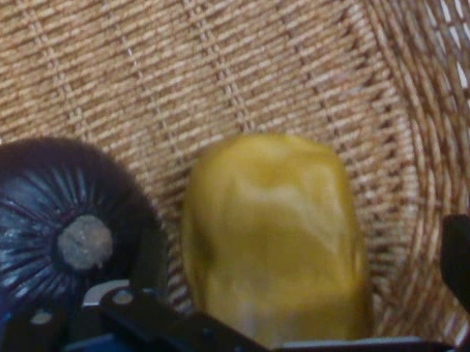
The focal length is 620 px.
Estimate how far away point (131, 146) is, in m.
0.236
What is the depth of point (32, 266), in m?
0.170
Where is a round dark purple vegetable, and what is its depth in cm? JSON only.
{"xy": [7, 252], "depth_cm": 16.9}
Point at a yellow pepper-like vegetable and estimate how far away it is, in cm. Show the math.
Position in the image: (278, 232)
Edge pixels: (184, 248), (360, 231)
Apparent size = √((360 − 184)² + (248 − 231)²) = 177 px
Physical size ≈ 6.0 cm
Depth = focal length × physical size ÷ apparent size = 620 × 6.0 ÷ 177 = 21.0 cm
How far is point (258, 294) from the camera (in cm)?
20.0
